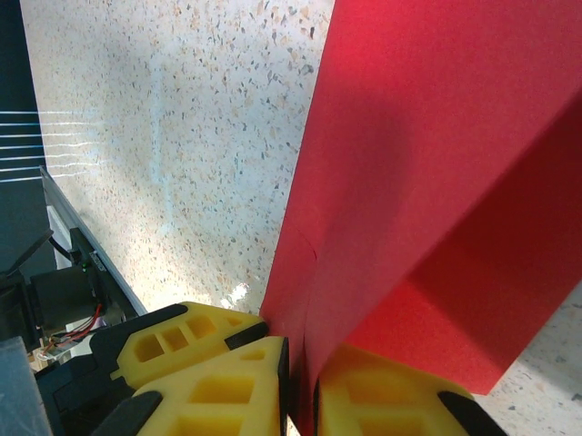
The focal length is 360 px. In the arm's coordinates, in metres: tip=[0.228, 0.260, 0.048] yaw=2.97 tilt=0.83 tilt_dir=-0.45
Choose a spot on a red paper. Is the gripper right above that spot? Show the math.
Red paper: pixel (435, 94)
Where the gripper would land: (357, 318)
Error right in the image ≈ 0.019 m
Error up in the image ≈ 0.064 m
Image right, in the arm's axes = (cos(yaw), sin(yaw)) = (cos(2.97), sin(2.97)) = (-0.985, 0.171)
Image up, in the arm's axes = (-sin(yaw), cos(yaw)) = (-0.171, -0.985)
Move = error right × image right + error up × image up = 0.019 × (-0.985, 0.171) + 0.064 × (-0.171, -0.985) = (-0.030, -0.060) m
Target = tip + move = (0.228, 0.260) + (-0.030, -0.060) = (0.198, 0.200) m
Length of the move = √((-0.030)² + (-0.060)²) = 0.067 m
Lined up (within 0.02 m)? 0.067 ≥ 0.02, so no
